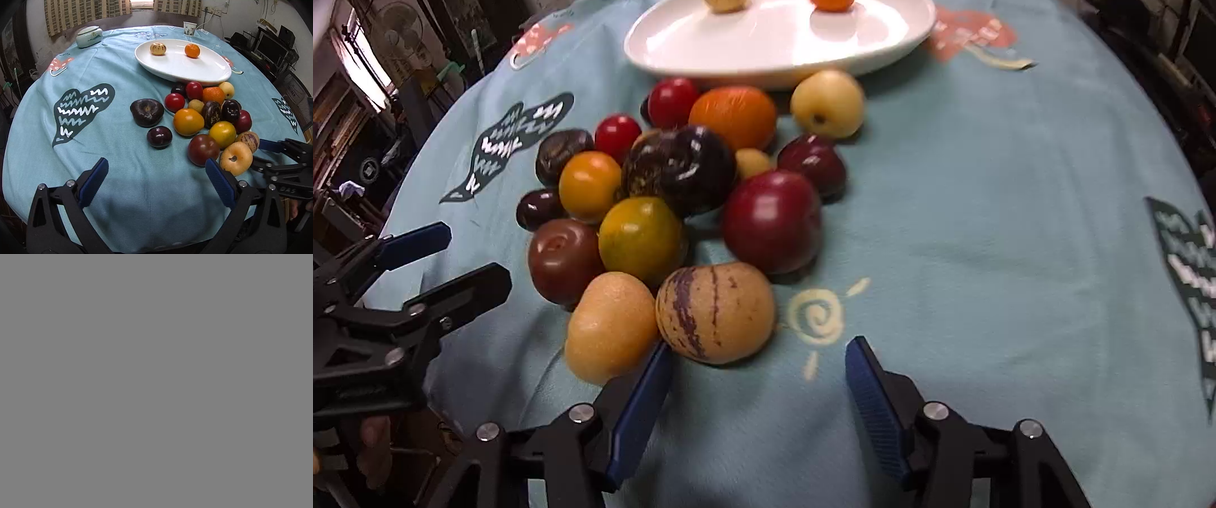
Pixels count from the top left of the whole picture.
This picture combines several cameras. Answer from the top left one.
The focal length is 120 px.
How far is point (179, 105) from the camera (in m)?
0.180
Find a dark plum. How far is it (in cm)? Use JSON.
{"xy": [159, 136], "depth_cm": 14.5}
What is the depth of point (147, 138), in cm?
15.2
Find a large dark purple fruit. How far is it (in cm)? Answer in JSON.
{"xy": [147, 112], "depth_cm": 16.8}
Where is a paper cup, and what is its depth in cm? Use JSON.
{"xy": [190, 29], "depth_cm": 45.7}
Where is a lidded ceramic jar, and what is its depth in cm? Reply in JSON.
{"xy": [89, 36], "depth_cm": 36.1}
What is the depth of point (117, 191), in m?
0.119
